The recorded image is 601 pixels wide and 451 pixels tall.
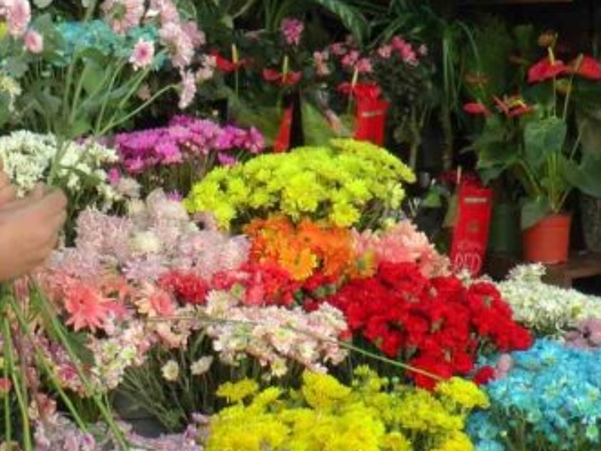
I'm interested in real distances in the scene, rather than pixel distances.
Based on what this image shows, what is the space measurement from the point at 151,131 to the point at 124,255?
0.69 m

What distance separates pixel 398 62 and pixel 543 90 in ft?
1.76

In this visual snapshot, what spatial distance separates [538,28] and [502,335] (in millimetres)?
2520

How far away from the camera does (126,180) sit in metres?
3.07

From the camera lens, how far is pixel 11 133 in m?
3.14

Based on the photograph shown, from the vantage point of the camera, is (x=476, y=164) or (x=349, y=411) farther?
(x=476, y=164)

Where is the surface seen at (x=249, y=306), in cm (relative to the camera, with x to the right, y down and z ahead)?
(-9, 15, 269)

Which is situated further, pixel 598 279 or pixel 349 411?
pixel 598 279

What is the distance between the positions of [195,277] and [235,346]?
0.16 meters

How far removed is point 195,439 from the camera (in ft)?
8.04

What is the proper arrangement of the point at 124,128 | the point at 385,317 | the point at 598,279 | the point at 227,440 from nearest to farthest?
the point at 227,440 < the point at 385,317 < the point at 124,128 < the point at 598,279

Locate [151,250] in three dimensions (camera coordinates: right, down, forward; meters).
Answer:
(-0.28, 0.05, 2.74)

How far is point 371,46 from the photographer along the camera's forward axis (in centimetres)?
461

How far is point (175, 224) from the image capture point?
2.87 metres

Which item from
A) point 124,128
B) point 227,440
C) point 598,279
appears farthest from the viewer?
point 598,279

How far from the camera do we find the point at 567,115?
477 cm

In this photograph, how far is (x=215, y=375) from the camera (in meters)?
2.81

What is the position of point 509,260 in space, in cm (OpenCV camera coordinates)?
(67, 11, 476)

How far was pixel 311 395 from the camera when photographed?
2480mm

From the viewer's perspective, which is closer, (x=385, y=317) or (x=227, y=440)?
(x=227, y=440)

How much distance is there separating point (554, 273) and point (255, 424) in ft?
8.07

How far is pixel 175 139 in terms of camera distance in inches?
133

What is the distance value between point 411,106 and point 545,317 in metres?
1.50
